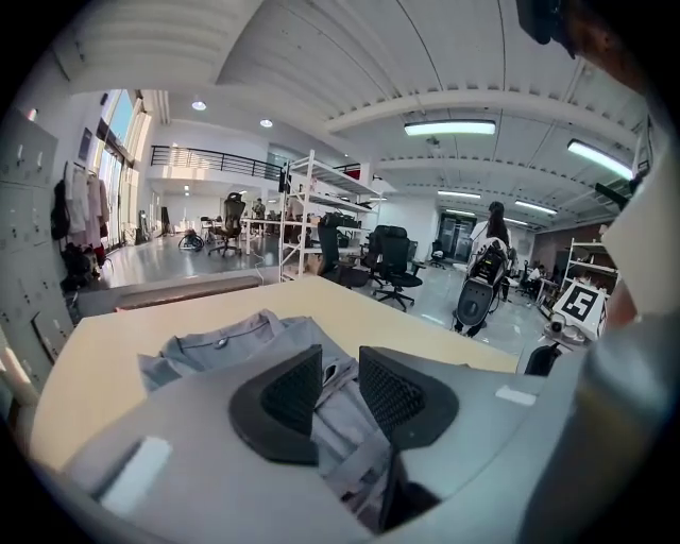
Point 379,291 has a depth from the camera of 253 cm.
The cloth at 228,341 has a depth from the camera of 31 cm.
Point 423,158 has a depth from the camera of 293 cm.
Point 305,282 has a depth from the camera of 75 cm.
Point 376,384 has a depth from the camera of 8 cm.
Point 469,288 has a depth from the camera of 133 cm.
From the look of it, point 471,323 is 126 cm from the camera.
